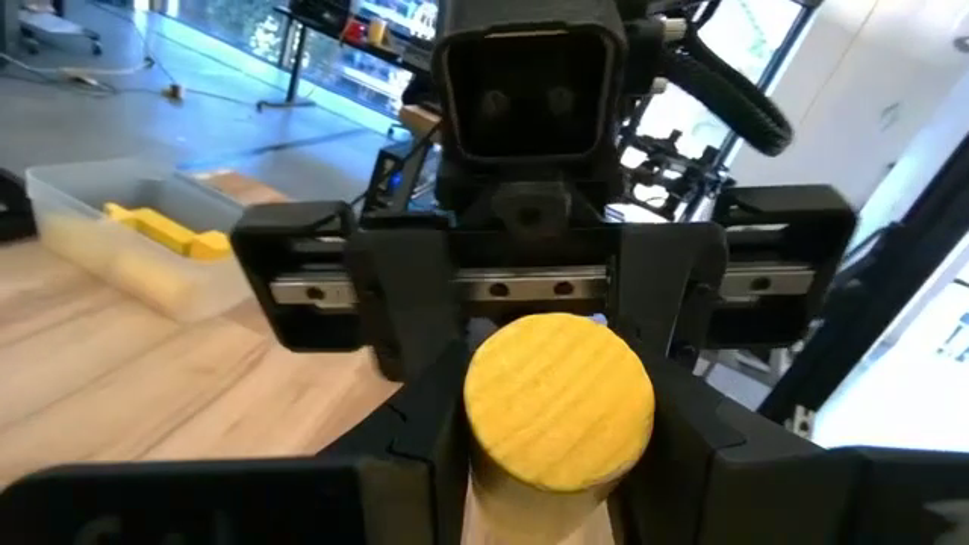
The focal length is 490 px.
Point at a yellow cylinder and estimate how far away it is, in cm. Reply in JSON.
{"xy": [559, 400], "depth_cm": 7.7}
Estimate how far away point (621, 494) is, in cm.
9.1
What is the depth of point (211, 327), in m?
0.427
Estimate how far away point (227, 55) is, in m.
4.351
